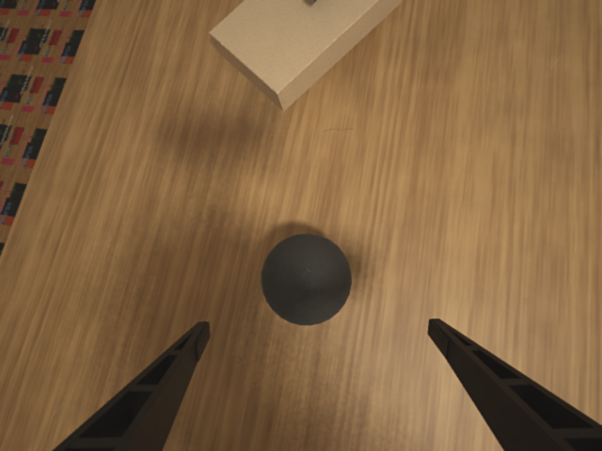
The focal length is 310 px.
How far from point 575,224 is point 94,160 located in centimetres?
44.1

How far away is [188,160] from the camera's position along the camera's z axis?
0.305m

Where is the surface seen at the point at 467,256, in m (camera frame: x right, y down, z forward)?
(0.132, 0.025, 0.244)

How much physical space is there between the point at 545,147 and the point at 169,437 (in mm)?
388

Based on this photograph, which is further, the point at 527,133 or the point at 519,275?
the point at 527,133

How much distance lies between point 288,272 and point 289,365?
9.7 cm

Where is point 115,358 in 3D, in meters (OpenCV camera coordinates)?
(-0.165, 0.118, 0.273)

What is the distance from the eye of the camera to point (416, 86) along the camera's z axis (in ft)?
0.927

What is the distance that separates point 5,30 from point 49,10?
0.784 feet

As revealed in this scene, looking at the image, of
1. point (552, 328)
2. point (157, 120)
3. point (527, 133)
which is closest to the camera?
point (552, 328)

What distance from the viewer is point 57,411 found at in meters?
0.271

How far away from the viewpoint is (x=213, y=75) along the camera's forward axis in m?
0.322

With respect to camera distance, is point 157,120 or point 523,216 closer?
point 523,216

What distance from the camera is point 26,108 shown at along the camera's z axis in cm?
132.5

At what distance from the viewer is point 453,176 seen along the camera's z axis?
26.0 centimetres

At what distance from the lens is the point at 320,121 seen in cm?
29.0

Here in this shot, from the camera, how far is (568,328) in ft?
0.732
